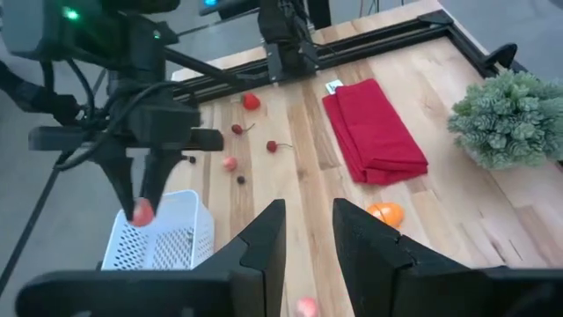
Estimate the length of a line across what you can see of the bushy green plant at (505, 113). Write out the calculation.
Physical span ~ 13.4 cm
Edges: (505, 70), (505, 167)
Span in the image = 167 - 70 = 97 px
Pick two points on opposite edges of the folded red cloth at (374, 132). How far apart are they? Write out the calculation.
Physical span ~ 12.9 cm
Edges: (340, 146), (403, 122)
Span in the image = sqrt((403 - 340)**2 + (146 - 122)**2) = 67 px
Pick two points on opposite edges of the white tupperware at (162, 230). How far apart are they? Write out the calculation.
Physical span ~ 16.1 cm
Edges: (112, 230), (214, 230)
Span in the image = 214 - 112 = 102 px
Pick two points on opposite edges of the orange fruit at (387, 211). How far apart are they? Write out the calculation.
Physical span ~ 4.8 cm
Edges: (374, 203), (402, 220)
Span in the image = sqrt((402 - 374)**2 + (220 - 203)**2) = 33 px
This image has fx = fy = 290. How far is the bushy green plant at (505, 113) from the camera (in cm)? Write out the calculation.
Depth = focal length * physical span / span in the image = 290 * 13.4 / 97 = 40.1 cm
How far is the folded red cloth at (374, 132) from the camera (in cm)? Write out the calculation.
Depth = focal length * physical span / span in the image = 290 * 12.9 / 67 = 55.8 cm
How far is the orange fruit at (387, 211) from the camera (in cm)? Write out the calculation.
Depth = focal length * physical span / span in the image = 290 * 4.8 / 33 = 42.2 cm
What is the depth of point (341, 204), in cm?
10.0
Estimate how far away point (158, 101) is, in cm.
27.7
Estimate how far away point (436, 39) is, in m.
0.679
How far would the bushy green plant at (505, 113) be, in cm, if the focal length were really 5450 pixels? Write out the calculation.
Depth = focal length * physical span / span in the image = 5450 * 13.4 / 97 = 752.9 cm
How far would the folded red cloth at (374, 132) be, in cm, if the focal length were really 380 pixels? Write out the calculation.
Depth = focal length * physical span / span in the image = 380 * 12.9 / 67 = 73.2 cm
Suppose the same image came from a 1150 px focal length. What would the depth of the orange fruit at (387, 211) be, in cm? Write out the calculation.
Depth = focal length * physical span / span in the image = 1150 * 4.8 / 33 = 167.3 cm
